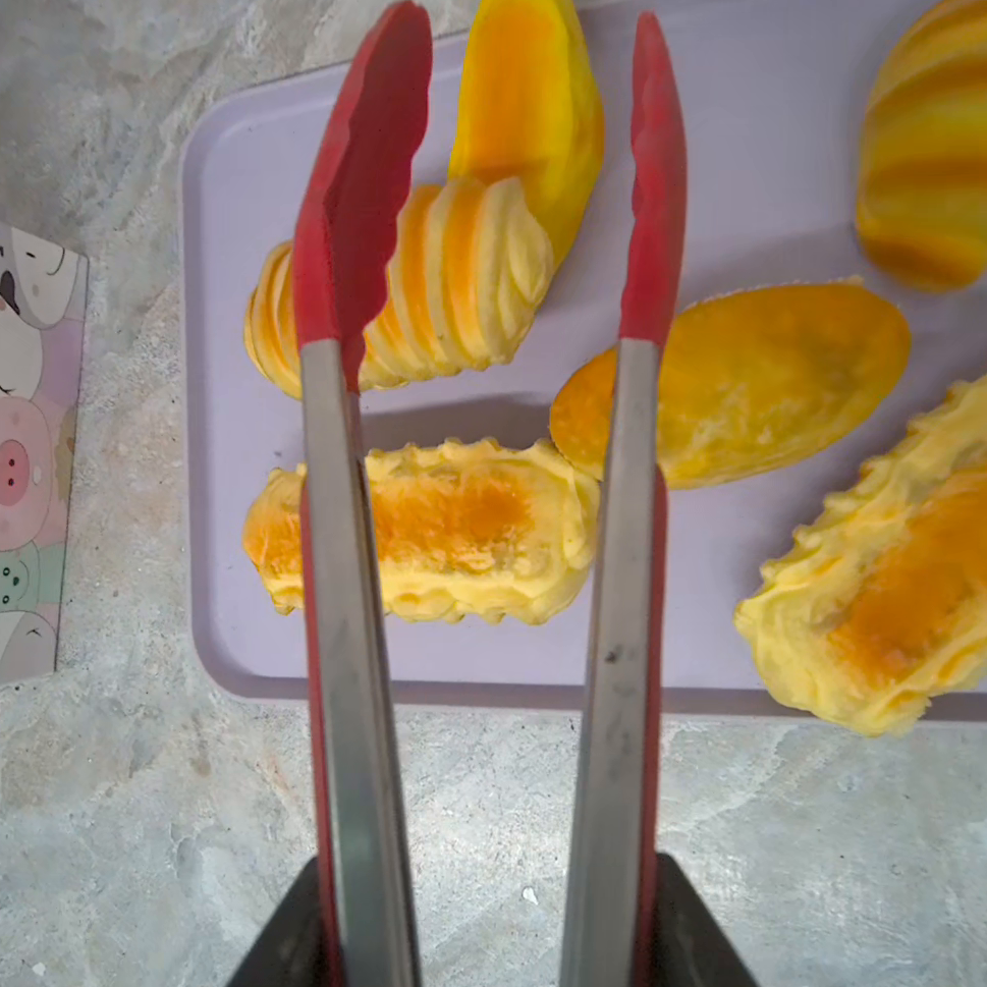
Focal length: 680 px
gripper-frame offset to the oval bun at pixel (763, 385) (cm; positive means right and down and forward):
9.1, -2.0, 15.0
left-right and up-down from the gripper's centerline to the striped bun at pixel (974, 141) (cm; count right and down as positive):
15.4, -8.6
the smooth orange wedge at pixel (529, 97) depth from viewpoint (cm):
25.3
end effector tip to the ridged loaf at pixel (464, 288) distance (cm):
17.9
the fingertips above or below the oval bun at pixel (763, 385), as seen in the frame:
below
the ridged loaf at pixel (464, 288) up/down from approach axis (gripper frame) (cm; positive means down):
-4.4
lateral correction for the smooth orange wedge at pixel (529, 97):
right
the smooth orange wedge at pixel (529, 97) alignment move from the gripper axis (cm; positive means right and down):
1.9, -9.9
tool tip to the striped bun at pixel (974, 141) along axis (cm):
17.4
